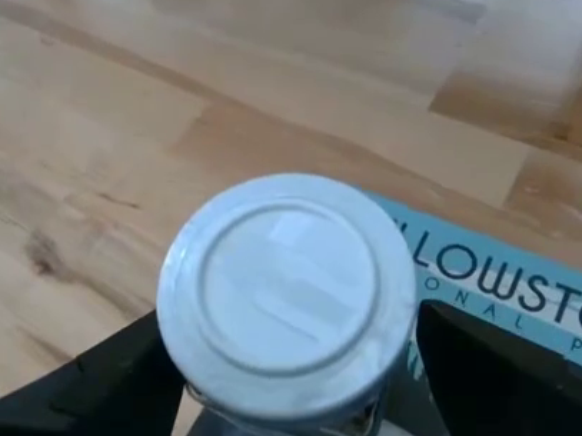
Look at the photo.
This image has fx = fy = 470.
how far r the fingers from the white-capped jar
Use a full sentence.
The separation between the fingertips and the white-capped jar measures 3.1cm.
